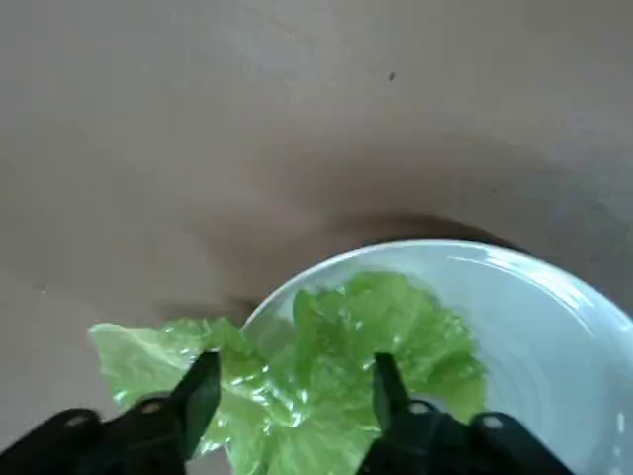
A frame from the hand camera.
fingertip line-up move for the larger grey dish located at (534, 346) ... right 9 cm and up 1 cm
camera-to-larger grey dish located at (534, 346) distance ... 15 cm
